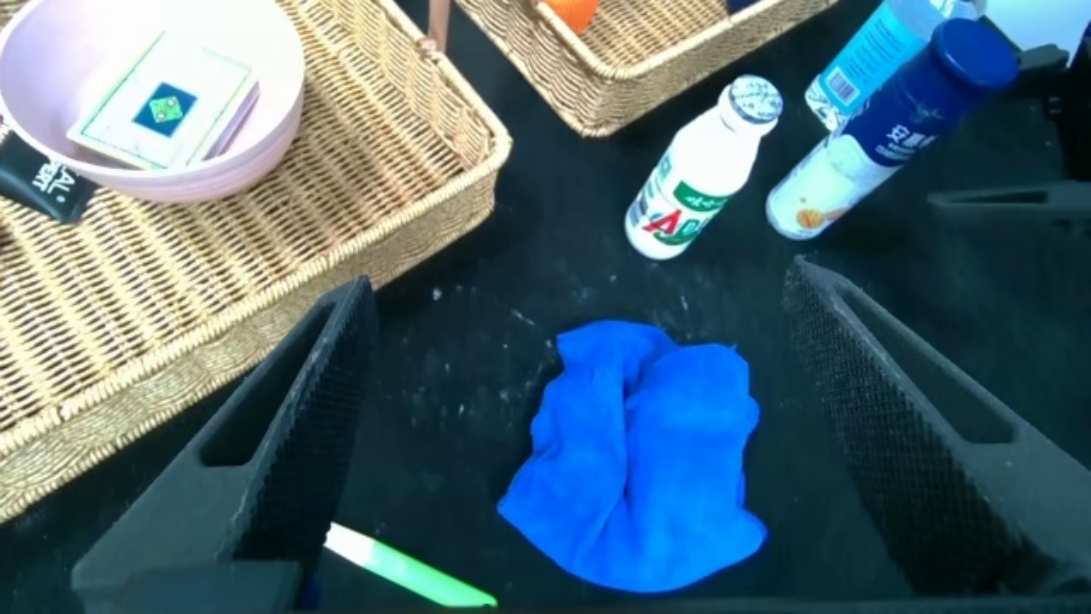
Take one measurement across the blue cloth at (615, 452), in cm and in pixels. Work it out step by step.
Real span ≈ 12.3 cm
Edge pixels: (531, 430), (744, 487)
Span in pixels = √((744 − 531)² + (487 − 430)²) = 220 px
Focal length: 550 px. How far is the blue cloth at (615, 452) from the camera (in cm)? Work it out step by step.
Distance from the camera = focal length × real span / span in pixels = 550 × 12.3 / 220 = 30.8 cm
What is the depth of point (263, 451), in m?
0.069
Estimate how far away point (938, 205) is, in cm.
31.9
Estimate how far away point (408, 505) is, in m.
0.312
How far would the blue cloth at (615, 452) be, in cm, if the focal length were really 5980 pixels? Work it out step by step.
Distance from the camera = focal length × real span / span in pixels = 5980 × 12.3 / 220 = 334.3 cm
